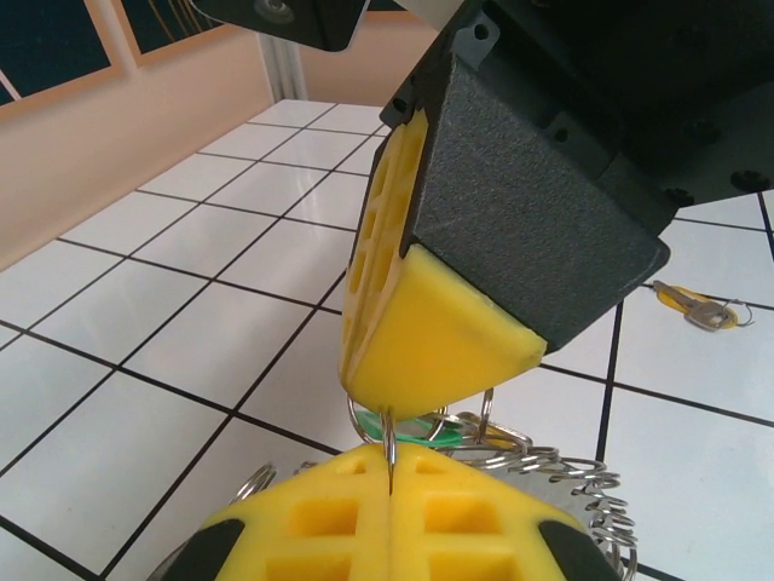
Quick one: lateral offset from the jaws to the brass key at 695,310? Round it. Answer in a sentence.
Answer:
Lining my fingers up with the brass key at 695,310 takes a sideways move of 21 cm right.
From this vantage point, how far off is the brass key at 695,310? Round it. Answer in a sentence.
Answer:
The camera's distance to the brass key at 695,310 comes out to 32 cm.
